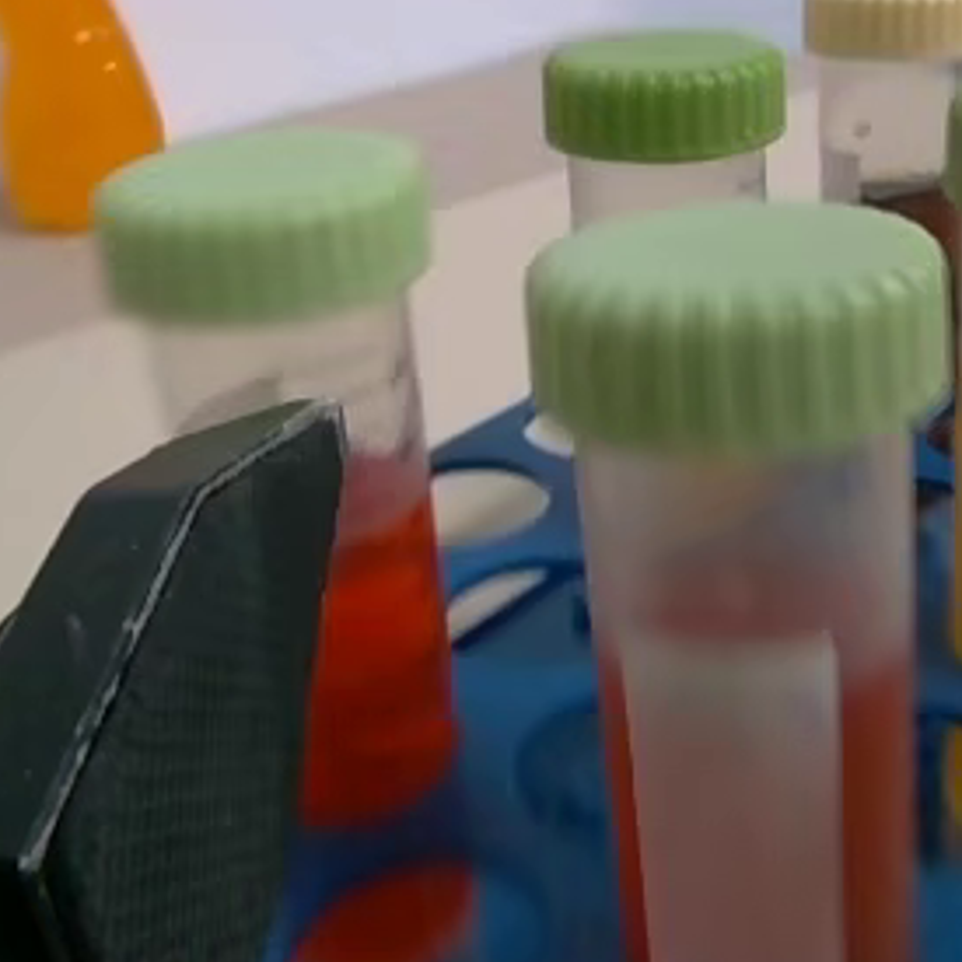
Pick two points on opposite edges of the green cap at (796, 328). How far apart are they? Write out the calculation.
Real span ~ 3.4 cm
Edge pixels: (529, 328), (946, 328)
Span in the image = 946 - 529 = 417 px
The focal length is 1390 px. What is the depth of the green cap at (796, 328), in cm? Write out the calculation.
Distance = focal length * real span / span in the image = 1390 * 3.4 / 417 = 11.3 cm
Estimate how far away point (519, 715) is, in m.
0.179
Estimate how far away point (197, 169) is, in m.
0.149
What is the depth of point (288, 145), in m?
0.156
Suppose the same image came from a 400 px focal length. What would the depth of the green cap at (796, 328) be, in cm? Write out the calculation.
Distance = focal length * real span / span in the image = 400 * 3.4 / 417 = 3.3 cm
